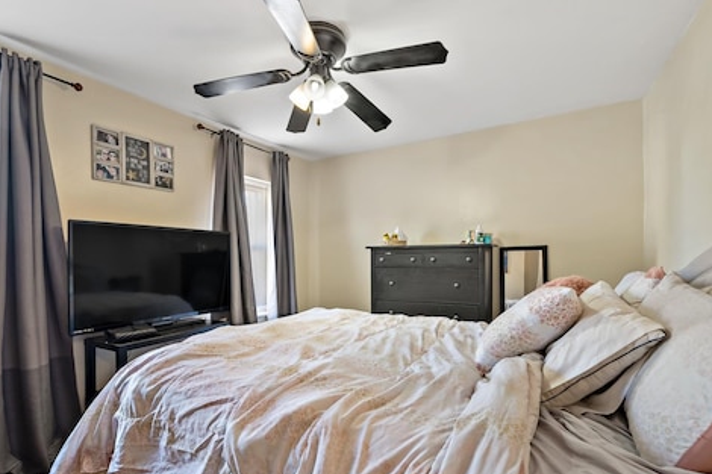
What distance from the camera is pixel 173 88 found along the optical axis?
2.58 metres

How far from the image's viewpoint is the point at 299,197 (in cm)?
423

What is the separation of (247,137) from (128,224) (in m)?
1.57

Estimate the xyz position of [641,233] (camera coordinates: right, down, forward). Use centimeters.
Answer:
(229, -1, 283)

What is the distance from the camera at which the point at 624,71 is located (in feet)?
8.04

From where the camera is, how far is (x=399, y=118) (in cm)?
316

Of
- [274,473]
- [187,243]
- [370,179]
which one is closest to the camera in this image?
[274,473]

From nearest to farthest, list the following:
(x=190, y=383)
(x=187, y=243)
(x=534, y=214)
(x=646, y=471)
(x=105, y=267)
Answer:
(x=646, y=471) → (x=190, y=383) → (x=105, y=267) → (x=187, y=243) → (x=534, y=214)

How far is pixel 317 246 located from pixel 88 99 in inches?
103

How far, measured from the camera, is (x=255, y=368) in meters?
1.20

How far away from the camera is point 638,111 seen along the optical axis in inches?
113

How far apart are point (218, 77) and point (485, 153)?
7.89ft

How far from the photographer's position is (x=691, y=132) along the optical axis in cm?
190

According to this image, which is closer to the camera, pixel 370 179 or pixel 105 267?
pixel 105 267

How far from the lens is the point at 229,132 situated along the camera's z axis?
3.21m

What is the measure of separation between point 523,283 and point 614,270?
0.69 metres

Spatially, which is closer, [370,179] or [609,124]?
[609,124]

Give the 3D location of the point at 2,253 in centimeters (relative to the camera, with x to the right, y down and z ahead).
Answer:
(-185, 10, 177)

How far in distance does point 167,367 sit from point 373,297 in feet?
7.57

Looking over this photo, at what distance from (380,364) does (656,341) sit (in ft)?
2.72

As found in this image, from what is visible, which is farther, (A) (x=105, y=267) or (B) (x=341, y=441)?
(A) (x=105, y=267)

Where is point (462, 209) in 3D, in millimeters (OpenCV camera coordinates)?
(1054, -248, 3478)

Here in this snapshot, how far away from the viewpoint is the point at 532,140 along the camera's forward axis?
10.6 ft
